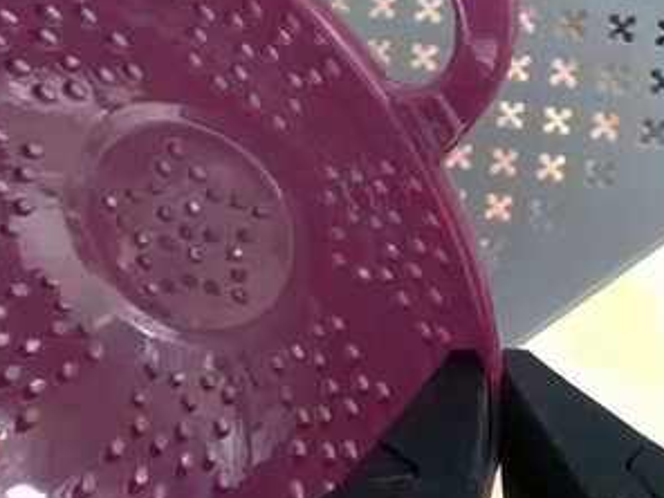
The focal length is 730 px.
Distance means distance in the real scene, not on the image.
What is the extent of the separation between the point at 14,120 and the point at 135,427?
0.209ft

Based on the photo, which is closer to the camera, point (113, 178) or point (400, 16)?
point (113, 178)

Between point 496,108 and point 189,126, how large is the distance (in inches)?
2.96

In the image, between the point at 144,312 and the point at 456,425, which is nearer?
the point at 456,425

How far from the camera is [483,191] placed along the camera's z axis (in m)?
0.18

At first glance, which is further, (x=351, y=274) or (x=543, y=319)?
(x=543, y=319)

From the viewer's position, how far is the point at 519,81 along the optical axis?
0.563 feet

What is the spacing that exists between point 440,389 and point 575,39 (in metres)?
0.11

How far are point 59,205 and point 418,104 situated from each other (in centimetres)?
8.0

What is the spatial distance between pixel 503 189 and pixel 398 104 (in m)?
0.08

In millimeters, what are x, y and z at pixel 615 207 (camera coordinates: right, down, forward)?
(68, -10, 169)

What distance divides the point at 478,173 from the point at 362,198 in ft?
0.20

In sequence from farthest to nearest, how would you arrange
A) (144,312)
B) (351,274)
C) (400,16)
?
(400,16)
(144,312)
(351,274)

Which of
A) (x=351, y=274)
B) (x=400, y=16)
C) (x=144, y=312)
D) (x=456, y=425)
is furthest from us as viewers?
(x=400, y=16)

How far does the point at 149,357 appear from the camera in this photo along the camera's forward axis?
0.16 metres

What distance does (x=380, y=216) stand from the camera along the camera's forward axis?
4.83 inches

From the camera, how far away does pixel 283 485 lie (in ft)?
0.46

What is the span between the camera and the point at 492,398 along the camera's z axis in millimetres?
89

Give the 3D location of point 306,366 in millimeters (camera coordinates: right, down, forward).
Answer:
(-4, 23, 142)

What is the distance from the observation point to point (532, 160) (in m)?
0.17

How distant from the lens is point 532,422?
0.08 meters

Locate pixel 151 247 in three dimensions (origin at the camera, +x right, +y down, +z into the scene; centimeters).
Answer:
(-3.5, 0.0, 15.2)

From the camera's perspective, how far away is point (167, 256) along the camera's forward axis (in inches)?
5.96
